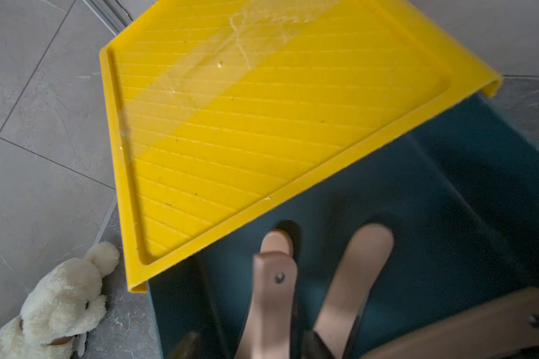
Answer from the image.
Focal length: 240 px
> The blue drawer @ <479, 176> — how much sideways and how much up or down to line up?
right: 11.0 centimeters; up: 4.8 centimeters
